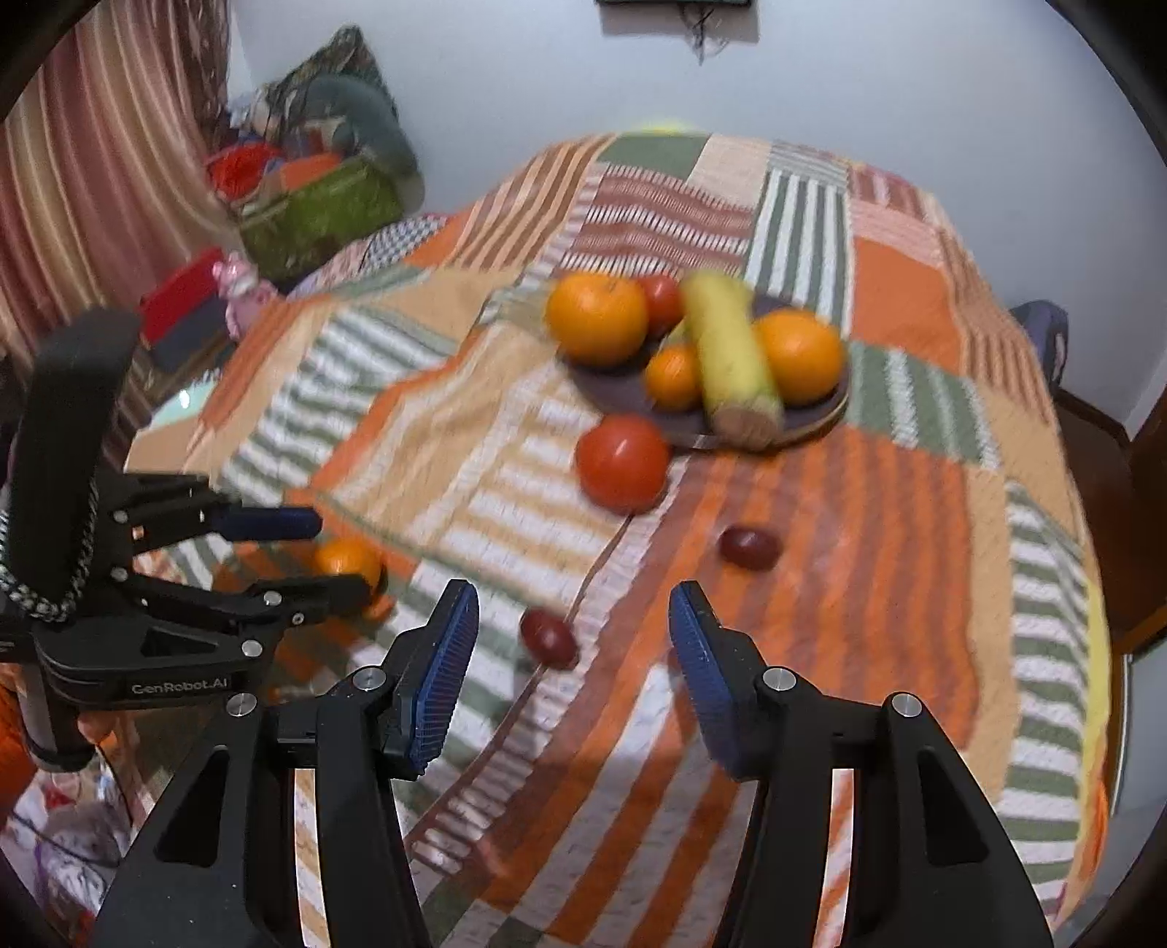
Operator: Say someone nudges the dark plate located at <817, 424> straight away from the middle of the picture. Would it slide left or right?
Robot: Right
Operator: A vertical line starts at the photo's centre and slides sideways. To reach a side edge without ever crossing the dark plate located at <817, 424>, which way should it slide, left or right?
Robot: Left
